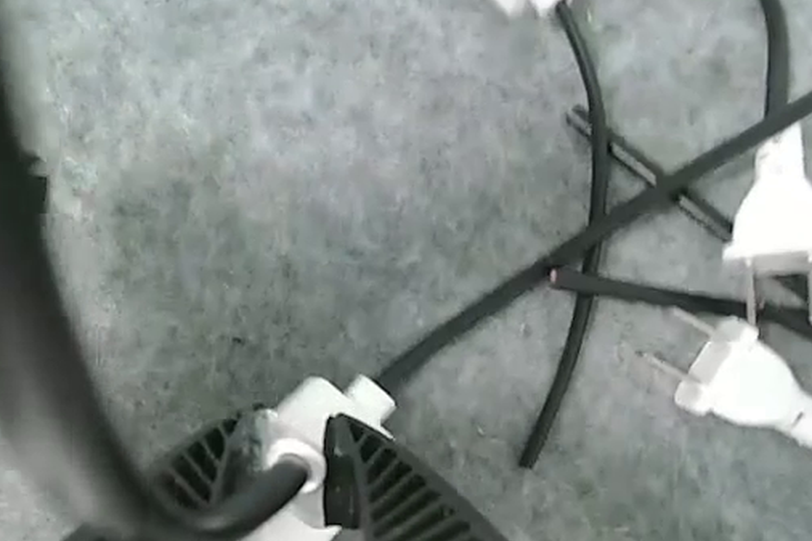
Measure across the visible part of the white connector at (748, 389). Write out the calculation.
True span ≈ 2.1 cm
Opposite edges: (737, 424), (763, 342)
Span in pixels = sqrt((763 - 737)^2 + (424 - 342)^2) = 86 px
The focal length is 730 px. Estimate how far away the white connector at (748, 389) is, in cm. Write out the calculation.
Depth = focal length * true span / span in pixels = 730 * 2.1 / 86 = 17.8 cm
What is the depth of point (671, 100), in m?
0.204
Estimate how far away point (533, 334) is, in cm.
19.7
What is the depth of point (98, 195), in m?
0.229
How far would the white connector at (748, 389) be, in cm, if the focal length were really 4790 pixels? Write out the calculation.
Depth = focal length * true span / span in pixels = 4790 * 2.1 / 86 = 117.0 cm
